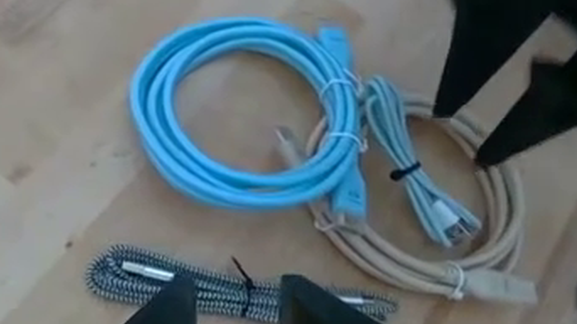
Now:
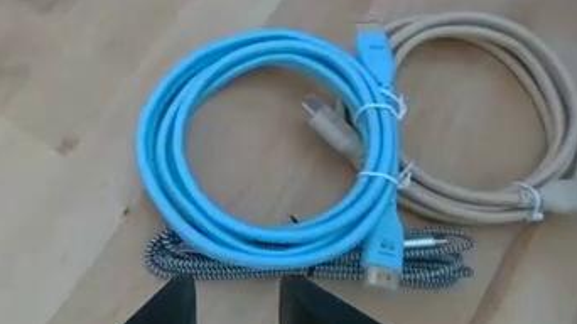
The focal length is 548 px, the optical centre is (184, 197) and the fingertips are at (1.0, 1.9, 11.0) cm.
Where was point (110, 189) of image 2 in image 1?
[55, 221]
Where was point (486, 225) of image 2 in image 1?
[413, 291]
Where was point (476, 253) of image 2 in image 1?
[399, 318]
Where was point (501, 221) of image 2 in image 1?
[427, 291]
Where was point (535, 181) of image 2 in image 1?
[466, 263]
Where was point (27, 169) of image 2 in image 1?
out of view
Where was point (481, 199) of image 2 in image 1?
[414, 266]
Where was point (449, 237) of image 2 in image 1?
[376, 300]
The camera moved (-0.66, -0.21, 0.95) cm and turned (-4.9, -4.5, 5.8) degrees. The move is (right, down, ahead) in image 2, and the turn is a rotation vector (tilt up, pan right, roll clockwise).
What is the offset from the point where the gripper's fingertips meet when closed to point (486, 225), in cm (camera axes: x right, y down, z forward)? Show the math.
Same point in image 1: (413, 291)
Lens distortion: small, but the parallax is too slight for a reliable depth
Depth by eye ≈ 30.6 cm
Right of the camera ≈ 17.0 cm
Down from the camera ≈ 1.5 cm
Offset = (right, down, depth) - fingertips = (17.0, 1.5, 30.6) - (1.0, 1.9, 11.0) = (16.0, -0.4, 19.6) cm
Between the fingers? no
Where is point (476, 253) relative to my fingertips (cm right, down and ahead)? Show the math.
Same point in image 1: (399, 318)
Lens distortion: small, but the parallax is too slight for a reliable depth
Depth by eye ≈ 30.3 cm
Right of the camera ≈ 16.3 cm
Down from the camera ≈ 3.1 cm
Offset = (right, down, depth) - fingertips = (16.3, 3.1, 30.3) - (1.0, 1.9, 11.0) = (15.3, 1.2, 19.3) cm
Between the fingers? no
